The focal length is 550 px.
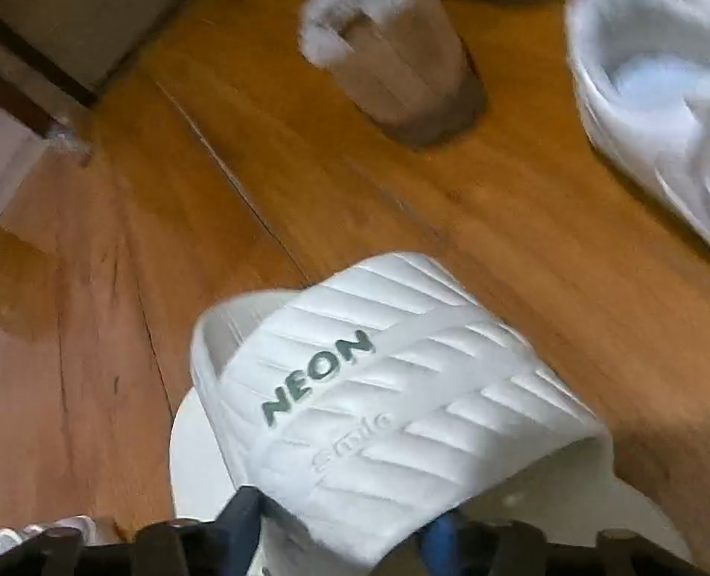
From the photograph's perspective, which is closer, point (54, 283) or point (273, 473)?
point (273, 473)

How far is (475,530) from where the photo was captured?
9.2 cm

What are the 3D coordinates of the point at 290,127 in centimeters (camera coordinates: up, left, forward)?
(13.8, 5.4, 45.9)

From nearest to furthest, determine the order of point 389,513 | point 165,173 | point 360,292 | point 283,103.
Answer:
point 389,513, point 360,292, point 283,103, point 165,173

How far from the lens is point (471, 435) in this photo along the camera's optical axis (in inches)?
4.34

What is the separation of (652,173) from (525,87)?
0.15 m

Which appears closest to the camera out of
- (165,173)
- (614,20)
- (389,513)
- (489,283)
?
(389,513)

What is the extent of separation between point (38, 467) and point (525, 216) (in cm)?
48.6

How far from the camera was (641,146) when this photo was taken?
0.588 ft

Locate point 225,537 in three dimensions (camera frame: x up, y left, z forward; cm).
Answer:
(-4.6, 2.4, 9.3)

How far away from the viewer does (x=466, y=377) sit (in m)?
0.12

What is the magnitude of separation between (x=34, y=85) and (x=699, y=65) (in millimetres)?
1287

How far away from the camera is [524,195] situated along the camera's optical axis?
0.891ft

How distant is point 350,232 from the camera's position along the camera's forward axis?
1.108 feet

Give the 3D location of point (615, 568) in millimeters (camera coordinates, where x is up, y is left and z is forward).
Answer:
(-41, -40, 70)

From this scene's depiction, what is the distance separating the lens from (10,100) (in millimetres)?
760

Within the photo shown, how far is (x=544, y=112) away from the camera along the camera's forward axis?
292 mm

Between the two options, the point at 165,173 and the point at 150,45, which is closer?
the point at 165,173

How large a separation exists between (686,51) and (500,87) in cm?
13.7

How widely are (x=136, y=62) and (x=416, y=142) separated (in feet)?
3.17

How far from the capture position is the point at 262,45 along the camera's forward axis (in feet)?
2.04

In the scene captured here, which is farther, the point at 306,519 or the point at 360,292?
the point at 360,292

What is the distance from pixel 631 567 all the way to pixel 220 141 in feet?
1.76
